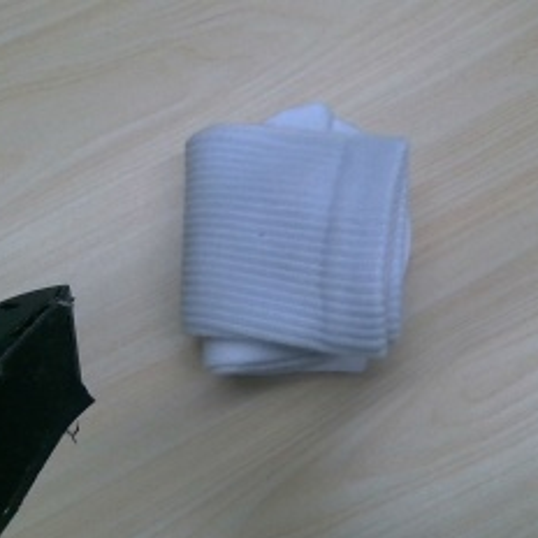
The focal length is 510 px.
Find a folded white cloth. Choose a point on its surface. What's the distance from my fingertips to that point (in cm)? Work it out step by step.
Where the fingertips would meet: pixel (319, 312), depth ≈ 11.4 cm
Folded white cloth: pixel (295, 249), depth ≈ 15.8 cm
Ahead = object depth - fingertip depth = 15.8 - 11.4 = 4.4 cm
Right of the fingertips ≈ -0.3 cm
Down from the fingertips ≈ -1.7 cm
Straight-line distance = √(ahead² + right² + down²) = √(4.4² + (-0.3)² + (-1.7)²) = 4.7 cm
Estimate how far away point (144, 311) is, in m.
0.190
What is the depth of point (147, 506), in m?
0.174
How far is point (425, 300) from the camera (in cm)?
19.1
